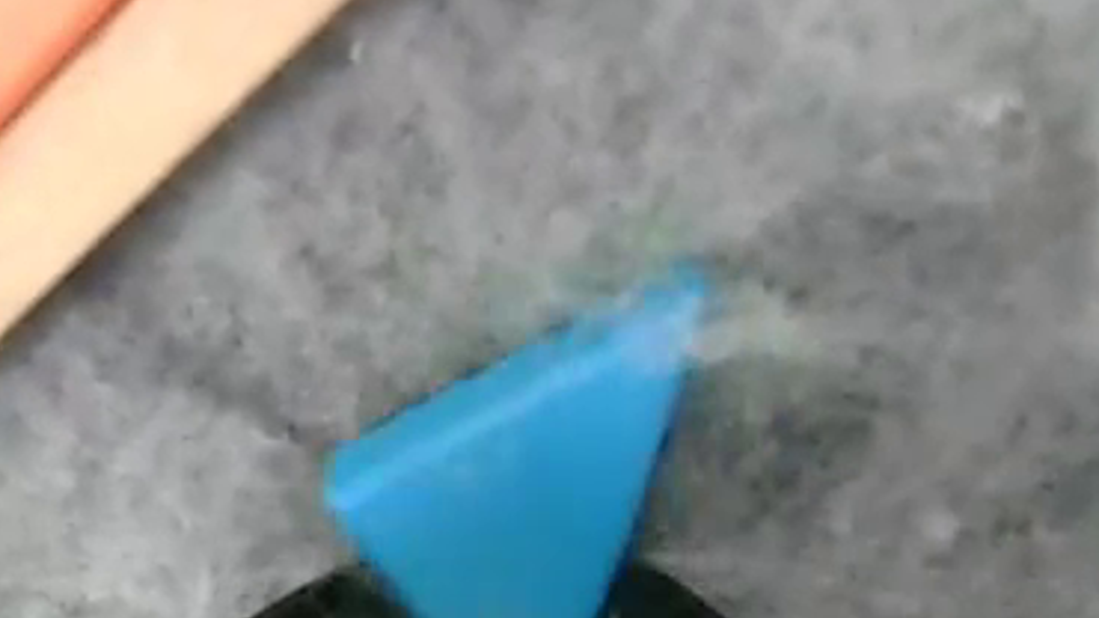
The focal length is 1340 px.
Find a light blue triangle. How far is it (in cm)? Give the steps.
Position in the image: (524, 485)
Opposite edges: (358, 438), (632, 526)
Size in pixels = √((632 - 358)² + (526 - 438)²) = 288 px
Actual size ≈ 2.4 cm
Distance = focal length · actual size / size in pixels = 1340 · 2.4 / 288 = 11.2 cm
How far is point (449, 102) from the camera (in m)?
0.101
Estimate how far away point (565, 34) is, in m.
0.099
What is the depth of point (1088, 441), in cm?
11.3
